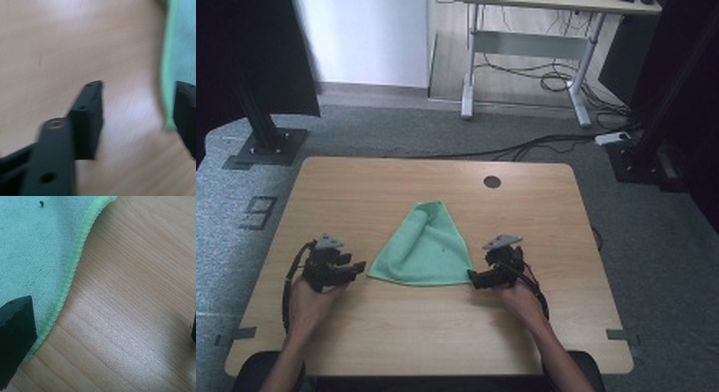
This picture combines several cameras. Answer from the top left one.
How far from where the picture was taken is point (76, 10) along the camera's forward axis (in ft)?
0.566

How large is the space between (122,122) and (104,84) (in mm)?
33

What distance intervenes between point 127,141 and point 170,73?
6.4 centimetres

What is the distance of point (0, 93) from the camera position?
137 millimetres

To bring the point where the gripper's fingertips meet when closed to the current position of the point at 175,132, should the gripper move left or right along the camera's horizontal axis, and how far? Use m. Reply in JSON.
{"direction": "right", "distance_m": 0.032}

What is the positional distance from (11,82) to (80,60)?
5.2cm

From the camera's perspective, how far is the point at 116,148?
117 millimetres

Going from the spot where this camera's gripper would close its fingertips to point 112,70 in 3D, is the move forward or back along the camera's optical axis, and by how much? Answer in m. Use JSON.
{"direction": "forward", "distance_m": 0.038}

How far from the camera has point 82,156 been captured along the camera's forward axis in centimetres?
8.3

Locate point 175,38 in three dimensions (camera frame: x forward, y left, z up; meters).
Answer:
(0.150, -0.070, 0.054)

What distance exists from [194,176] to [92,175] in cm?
6.6

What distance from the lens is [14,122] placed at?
127 mm

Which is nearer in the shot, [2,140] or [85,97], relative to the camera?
[85,97]

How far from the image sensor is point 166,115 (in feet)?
0.411

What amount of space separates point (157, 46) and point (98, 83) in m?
0.083

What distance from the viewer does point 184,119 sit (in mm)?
82

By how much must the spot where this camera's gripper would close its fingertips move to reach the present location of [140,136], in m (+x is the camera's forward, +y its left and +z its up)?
(0.014, -0.006, -0.031)

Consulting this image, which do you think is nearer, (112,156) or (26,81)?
(112,156)

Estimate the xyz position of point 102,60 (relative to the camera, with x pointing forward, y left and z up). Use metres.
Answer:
(0.147, -0.004, 0.031)

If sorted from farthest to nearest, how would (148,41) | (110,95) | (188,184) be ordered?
(148,41) → (110,95) → (188,184)

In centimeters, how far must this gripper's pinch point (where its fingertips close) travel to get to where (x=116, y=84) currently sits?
3.3

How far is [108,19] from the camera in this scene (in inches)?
6.60

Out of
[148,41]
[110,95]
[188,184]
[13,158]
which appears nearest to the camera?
[13,158]

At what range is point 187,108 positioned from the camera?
0.079 m

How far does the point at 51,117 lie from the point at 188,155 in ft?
0.318

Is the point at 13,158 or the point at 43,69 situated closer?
the point at 13,158

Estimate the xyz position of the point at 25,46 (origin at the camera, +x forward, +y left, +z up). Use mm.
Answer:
(154, 58, 41)
